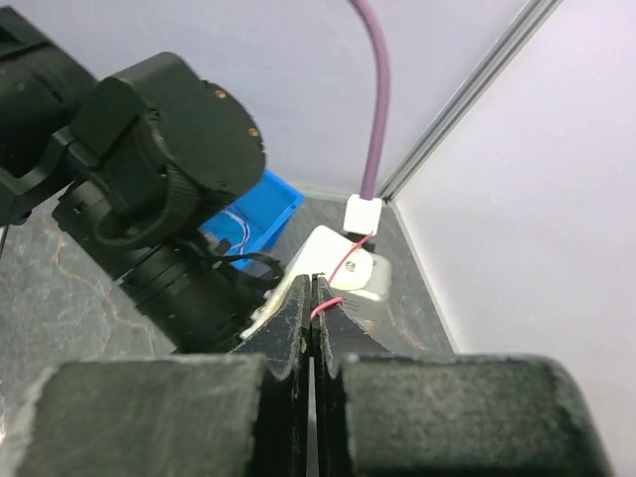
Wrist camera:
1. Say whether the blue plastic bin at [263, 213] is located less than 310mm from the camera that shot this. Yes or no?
no
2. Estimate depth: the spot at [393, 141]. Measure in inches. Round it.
33in, roughly.
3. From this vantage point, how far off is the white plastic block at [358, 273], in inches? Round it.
Approximately 7in.
